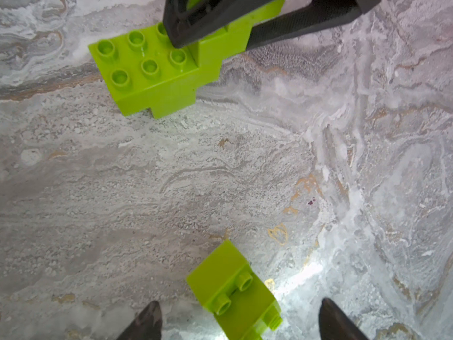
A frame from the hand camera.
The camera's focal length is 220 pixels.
(1) Can I get the width of the single small square lego brick?
[A] 3.1 cm
[B] 6.8 cm
[C] 14.8 cm
[D] 1.4 cm
Solution: [A] 3.1 cm
